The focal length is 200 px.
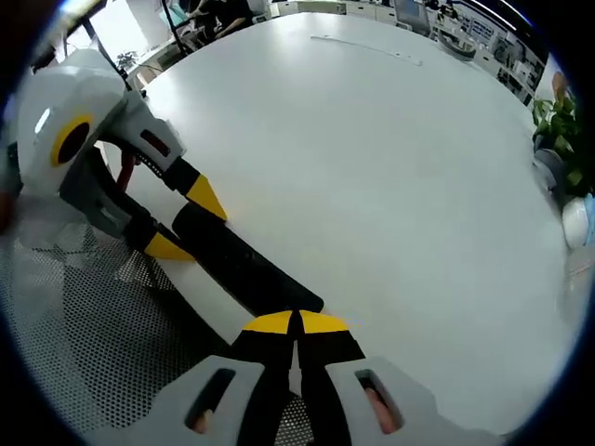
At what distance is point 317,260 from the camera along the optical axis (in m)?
0.147

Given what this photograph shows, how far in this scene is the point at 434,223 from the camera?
0.145 metres

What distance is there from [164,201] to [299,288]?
17.9 cm

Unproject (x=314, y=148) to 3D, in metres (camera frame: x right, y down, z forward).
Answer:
(0.019, -0.076, 0.187)

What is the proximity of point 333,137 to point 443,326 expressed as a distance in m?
0.211

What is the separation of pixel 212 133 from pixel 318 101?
0.469 ft

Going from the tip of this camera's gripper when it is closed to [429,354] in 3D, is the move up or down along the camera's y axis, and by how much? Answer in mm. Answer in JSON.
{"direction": "down", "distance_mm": 53}

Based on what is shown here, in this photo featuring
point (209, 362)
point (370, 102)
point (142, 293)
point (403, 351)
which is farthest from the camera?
point (370, 102)

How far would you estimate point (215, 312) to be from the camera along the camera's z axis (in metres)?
0.139

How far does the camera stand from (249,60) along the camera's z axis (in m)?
0.309

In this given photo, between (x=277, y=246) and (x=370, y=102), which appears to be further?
(x=370, y=102)

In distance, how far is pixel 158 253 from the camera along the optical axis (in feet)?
0.434

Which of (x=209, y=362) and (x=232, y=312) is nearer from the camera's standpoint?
(x=209, y=362)

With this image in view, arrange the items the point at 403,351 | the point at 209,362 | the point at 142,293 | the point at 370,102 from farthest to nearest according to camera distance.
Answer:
the point at 370,102 > the point at 142,293 > the point at 403,351 > the point at 209,362

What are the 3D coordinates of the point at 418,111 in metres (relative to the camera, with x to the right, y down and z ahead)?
(0.171, -0.156, 0.200)

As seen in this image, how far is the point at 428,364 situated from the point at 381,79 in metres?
0.379

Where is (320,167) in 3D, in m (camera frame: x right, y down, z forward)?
(0.023, -0.052, 0.178)

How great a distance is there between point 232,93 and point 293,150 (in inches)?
7.02

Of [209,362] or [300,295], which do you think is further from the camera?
[300,295]

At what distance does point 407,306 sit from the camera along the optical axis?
0.125 m

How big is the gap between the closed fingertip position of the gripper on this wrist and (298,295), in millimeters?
12

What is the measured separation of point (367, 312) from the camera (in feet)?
0.420

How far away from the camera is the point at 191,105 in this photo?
0.861 ft

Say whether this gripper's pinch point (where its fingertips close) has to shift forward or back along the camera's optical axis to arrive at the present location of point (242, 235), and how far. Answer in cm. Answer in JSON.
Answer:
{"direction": "forward", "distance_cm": 3.4}

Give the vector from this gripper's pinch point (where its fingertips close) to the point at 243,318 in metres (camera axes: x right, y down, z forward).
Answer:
(-0.052, 0.019, 0.008)

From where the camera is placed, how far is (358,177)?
170 millimetres

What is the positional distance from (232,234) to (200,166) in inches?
3.99
